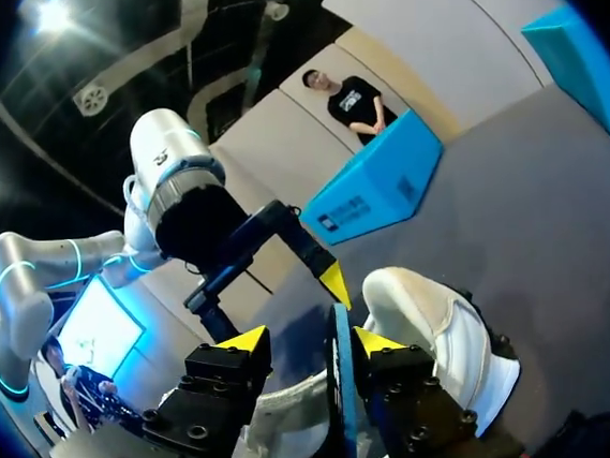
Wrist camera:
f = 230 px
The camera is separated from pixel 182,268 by 1.529 m.
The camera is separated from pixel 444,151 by 0.488 m.
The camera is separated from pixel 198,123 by 4.309 m.
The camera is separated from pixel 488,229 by 0.201 m.
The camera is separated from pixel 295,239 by 0.190 m.
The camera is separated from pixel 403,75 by 1.650 m.
